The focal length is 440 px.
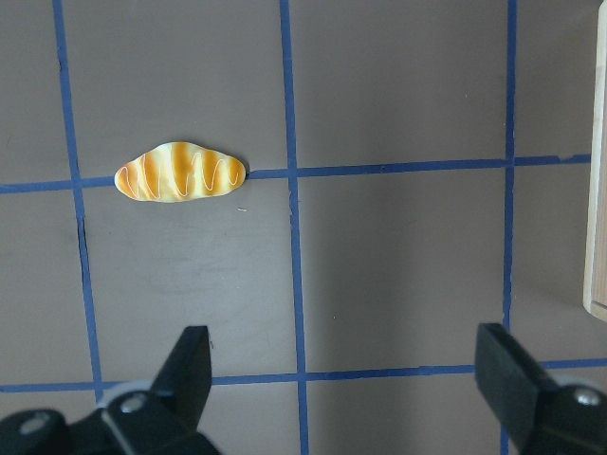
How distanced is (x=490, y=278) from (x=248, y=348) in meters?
0.292

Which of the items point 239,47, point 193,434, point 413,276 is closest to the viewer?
point 193,434

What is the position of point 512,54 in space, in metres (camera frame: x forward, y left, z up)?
(0.478, -0.217, 0.185)

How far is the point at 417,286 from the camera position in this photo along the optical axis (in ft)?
1.680

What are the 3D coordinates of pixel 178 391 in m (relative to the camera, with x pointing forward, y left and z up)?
(0.111, 0.033, -0.042)

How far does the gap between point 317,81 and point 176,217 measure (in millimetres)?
217

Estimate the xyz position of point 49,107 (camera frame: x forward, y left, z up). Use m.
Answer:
(0.485, 0.287, 0.130)

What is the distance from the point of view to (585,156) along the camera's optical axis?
49.3 centimetres

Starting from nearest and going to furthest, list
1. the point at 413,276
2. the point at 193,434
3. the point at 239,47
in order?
the point at 193,434 < the point at 239,47 < the point at 413,276

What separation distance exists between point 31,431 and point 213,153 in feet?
1.329

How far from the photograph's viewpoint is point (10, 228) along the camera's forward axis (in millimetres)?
503

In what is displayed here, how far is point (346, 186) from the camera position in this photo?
0.497 meters

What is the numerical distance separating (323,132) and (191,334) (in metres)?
0.383

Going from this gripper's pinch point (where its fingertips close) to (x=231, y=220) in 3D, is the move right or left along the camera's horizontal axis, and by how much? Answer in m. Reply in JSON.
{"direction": "left", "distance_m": 0.101}

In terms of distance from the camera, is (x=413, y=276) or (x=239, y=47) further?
(x=413, y=276)

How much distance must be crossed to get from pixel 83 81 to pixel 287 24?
0.754ft

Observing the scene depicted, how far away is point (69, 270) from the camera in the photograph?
51.0 centimetres

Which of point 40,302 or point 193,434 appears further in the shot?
point 40,302

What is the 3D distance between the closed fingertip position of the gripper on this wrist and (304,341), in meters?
0.375

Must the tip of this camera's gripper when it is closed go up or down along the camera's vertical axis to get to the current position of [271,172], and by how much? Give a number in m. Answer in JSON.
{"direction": "up", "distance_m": 0.098}

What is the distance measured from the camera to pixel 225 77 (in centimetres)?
48.1

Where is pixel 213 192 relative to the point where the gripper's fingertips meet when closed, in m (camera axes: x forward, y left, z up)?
(0.315, 0.115, 0.074)

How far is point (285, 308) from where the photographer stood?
20.30 inches

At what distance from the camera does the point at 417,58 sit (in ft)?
1.570

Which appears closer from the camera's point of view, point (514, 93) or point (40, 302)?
point (514, 93)

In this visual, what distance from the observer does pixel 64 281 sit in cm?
51.1

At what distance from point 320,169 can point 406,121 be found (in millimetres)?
108
